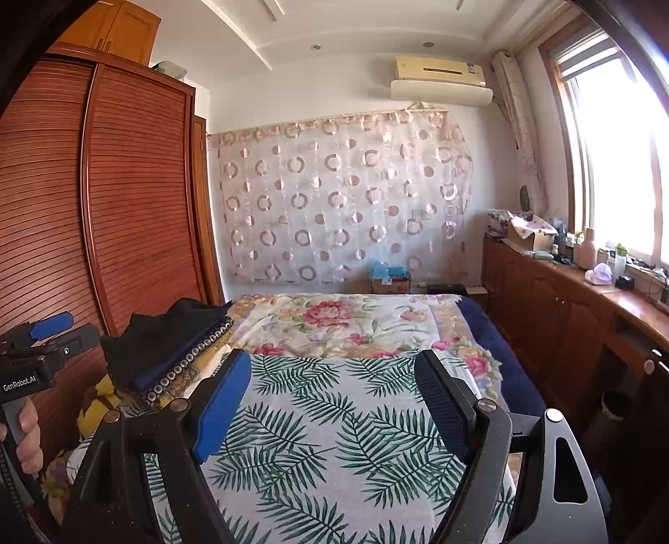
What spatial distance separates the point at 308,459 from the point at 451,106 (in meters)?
2.336

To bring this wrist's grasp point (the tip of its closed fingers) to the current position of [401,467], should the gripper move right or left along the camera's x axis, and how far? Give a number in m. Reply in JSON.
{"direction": "right", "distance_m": 0.083}

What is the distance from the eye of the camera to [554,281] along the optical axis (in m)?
1.019

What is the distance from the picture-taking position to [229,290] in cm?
237.8

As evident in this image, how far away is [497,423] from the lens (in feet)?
0.205

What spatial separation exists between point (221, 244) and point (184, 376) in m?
2.056

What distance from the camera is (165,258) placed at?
104.4 centimetres

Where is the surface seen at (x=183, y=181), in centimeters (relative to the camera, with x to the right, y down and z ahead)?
(-78.0, -55.5, 112.1)

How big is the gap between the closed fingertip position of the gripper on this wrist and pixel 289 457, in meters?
0.256

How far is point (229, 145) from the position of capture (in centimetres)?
192.3

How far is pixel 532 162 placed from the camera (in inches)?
52.49

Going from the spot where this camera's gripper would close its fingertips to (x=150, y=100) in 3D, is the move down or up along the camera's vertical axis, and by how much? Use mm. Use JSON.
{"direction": "up", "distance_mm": 897}

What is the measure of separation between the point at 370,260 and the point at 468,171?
110.6 cm

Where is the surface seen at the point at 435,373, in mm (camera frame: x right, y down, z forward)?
(41, 34, 96)

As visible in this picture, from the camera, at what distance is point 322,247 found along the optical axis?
2.132 metres

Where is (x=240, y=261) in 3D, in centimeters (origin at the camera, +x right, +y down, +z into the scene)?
(-84.4, -24.5, 226.6)

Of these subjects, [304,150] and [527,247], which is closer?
[527,247]

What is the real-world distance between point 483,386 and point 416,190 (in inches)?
62.56

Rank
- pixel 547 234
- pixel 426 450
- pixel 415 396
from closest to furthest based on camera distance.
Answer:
pixel 426 450, pixel 415 396, pixel 547 234

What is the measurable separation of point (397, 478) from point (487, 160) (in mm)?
2230

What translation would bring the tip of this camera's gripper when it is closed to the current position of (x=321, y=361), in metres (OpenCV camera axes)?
(-0.026, 0.108, 0.379)

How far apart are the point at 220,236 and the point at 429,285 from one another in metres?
1.856

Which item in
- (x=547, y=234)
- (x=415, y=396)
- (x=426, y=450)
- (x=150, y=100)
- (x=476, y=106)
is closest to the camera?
(x=426, y=450)

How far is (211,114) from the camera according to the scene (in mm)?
1846

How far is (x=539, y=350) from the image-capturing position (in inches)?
44.50

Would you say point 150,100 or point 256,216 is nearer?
point 150,100

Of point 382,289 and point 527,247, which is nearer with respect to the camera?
point 527,247
